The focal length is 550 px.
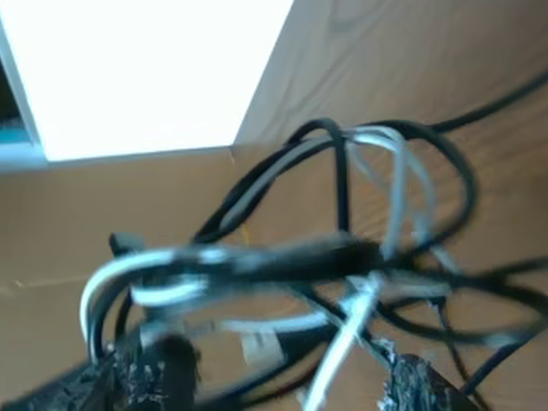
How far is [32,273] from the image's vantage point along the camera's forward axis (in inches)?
36.56

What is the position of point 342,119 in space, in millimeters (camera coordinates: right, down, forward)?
(73, -93, 597)

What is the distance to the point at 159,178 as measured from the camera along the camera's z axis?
104.0 cm

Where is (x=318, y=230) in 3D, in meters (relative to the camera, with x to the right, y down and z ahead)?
(0.055, 0.032, 0.697)

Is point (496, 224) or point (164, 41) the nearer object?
point (496, 224)

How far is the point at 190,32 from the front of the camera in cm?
72.2

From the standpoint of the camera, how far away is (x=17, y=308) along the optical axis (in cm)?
90.5

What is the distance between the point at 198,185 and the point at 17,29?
47.0 cm

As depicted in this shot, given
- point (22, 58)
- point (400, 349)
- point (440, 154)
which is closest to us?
point (440, 154)

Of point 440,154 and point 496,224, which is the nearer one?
point 496,224

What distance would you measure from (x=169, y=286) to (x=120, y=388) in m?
0.067

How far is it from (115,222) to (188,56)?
368 millimetres

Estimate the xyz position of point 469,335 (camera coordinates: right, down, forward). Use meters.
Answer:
(0.141, 0.095, 0.406)

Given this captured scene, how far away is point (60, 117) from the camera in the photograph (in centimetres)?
87.3

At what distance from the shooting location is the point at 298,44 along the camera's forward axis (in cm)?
69.0

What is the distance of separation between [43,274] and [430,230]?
0.719 metres

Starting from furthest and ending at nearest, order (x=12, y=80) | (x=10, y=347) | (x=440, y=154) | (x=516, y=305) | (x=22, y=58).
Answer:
1. (x=10, y=347)
2. (x=12, y=80)
3. (x=22, y=58)
4. (x=440, y=154)
5. (x=516, y=305)

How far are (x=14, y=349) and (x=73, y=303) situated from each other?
0.118 m

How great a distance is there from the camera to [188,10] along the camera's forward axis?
26.76 inches

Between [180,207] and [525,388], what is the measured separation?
75.3 cm

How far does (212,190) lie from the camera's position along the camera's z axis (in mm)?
1061

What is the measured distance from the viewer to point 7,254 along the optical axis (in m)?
0.928

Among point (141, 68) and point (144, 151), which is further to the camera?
point (144, 151)
